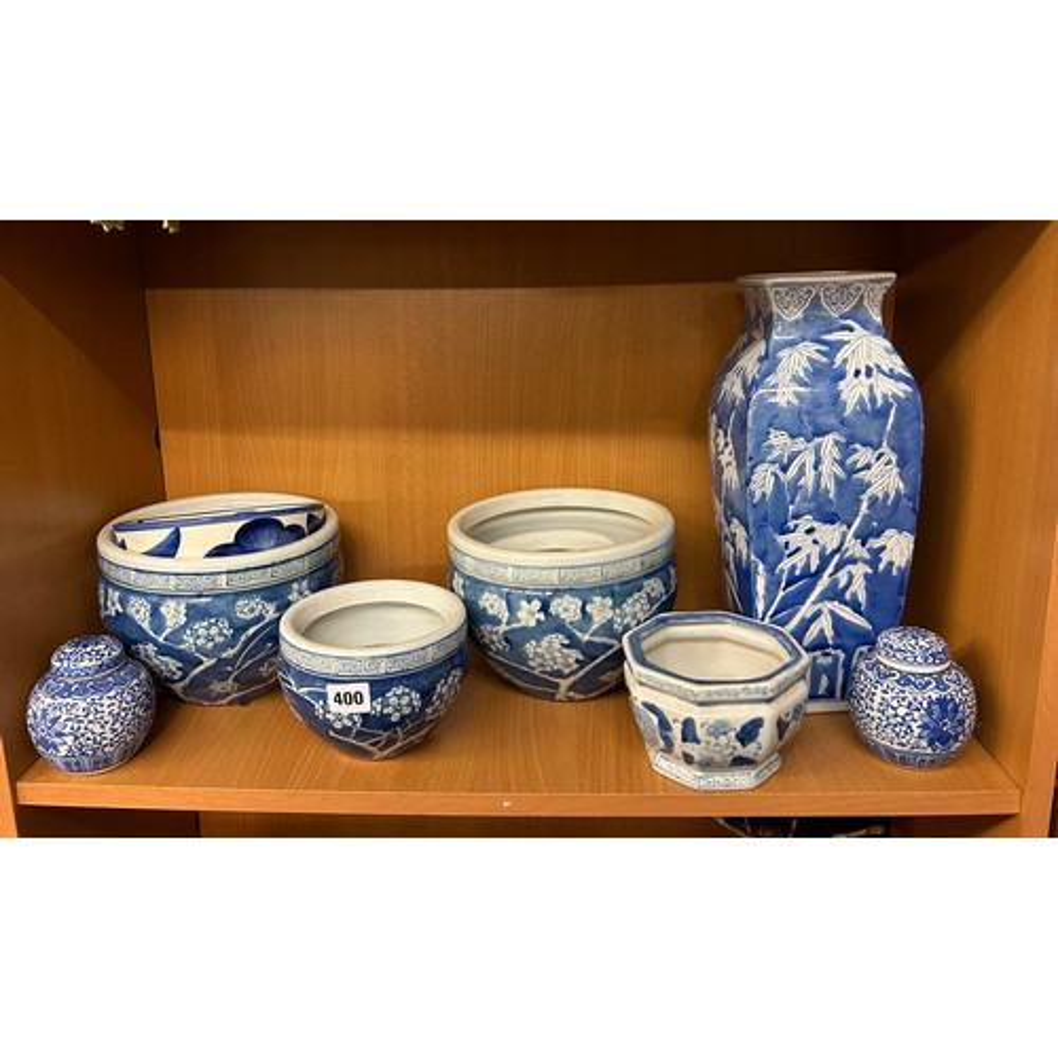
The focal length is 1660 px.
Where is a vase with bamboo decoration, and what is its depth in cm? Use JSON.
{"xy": [815, 466], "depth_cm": 130.8}
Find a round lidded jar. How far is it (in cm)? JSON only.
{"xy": [913, 699], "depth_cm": 126.6}
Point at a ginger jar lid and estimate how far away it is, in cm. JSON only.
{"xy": [913, 648], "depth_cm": 127.9}
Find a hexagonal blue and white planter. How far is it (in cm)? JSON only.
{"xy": [716, 697], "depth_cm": 122.1}
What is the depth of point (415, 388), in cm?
152.4
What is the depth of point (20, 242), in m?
1.295
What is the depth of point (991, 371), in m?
1.295
